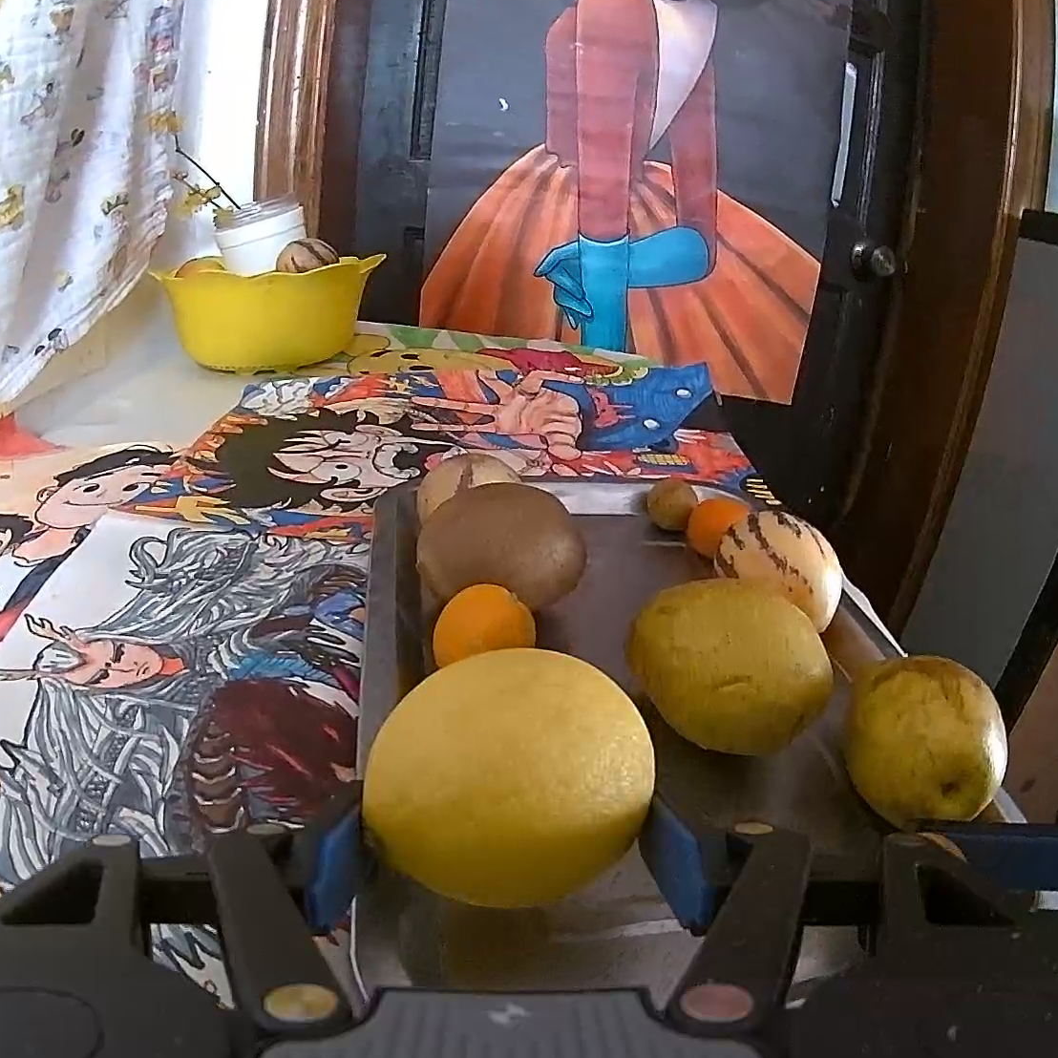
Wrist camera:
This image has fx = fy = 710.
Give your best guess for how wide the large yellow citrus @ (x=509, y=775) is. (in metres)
0.053 m
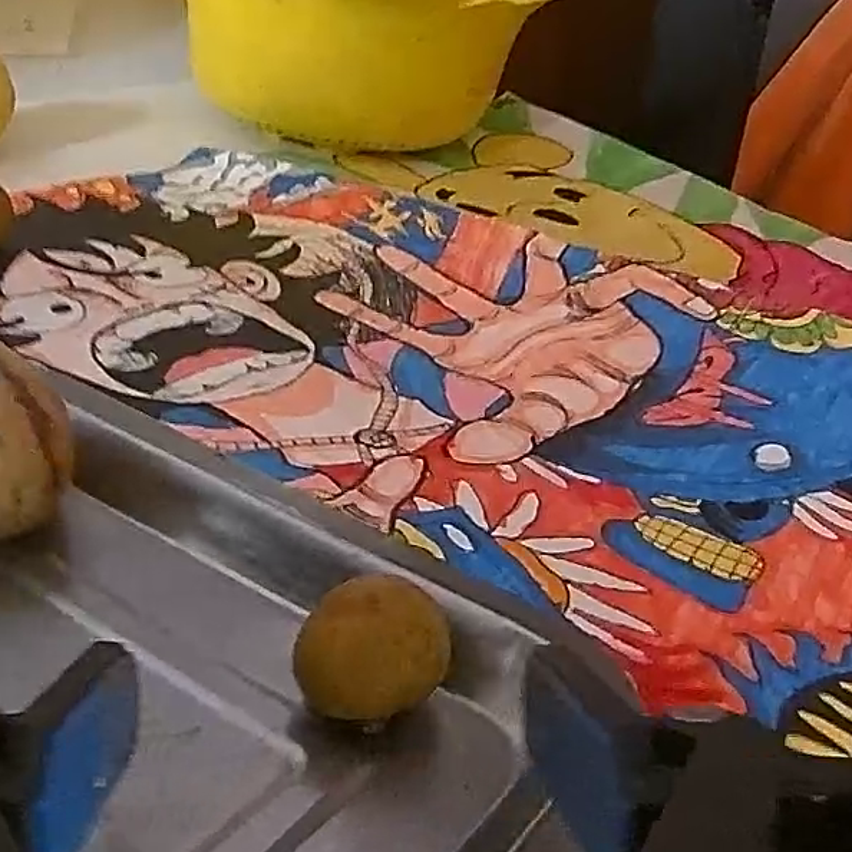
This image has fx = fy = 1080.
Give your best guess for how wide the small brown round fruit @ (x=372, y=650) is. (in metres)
0.030 m
